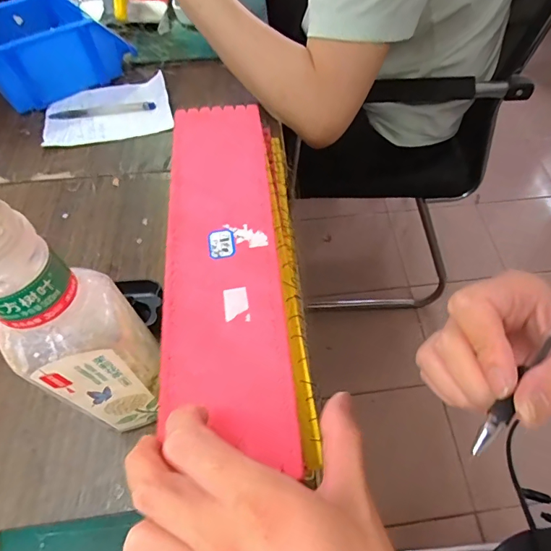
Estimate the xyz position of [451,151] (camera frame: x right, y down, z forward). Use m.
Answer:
(0.339, -0.236, 0.791)

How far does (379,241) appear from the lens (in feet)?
4.361

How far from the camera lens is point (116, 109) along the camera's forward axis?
586 mm

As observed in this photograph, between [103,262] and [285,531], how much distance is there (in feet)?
1.138

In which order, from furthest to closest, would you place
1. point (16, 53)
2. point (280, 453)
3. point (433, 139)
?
point (433, 139) > point (16, 53) > point (280, 453)

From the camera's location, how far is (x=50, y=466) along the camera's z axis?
32.7 centimetres

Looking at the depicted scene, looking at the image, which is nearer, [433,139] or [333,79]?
[333,79]

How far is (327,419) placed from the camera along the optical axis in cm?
22.5

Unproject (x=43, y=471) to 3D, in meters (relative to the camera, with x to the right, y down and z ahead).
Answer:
(-0.171, 0.148, 0.325)

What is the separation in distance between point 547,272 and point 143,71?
1.141m

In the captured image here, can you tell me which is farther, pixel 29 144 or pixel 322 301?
pixel 322 301

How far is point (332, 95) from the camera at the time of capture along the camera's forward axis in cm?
49.5

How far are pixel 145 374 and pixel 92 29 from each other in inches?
19.33

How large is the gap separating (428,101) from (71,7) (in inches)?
20.80

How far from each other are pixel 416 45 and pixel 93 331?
1.935ft

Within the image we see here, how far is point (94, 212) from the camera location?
482mm

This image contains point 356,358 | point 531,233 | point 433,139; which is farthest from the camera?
point 531,233

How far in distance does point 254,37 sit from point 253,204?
29.3 cm

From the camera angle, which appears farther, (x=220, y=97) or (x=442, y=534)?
(x=442, y=534)

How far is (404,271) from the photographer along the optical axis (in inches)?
51.71

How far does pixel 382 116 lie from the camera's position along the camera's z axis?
27.76 inches

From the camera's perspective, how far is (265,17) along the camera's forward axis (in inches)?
28.94

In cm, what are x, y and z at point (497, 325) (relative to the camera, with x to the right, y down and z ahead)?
(10.6, 2.4, 18.8)
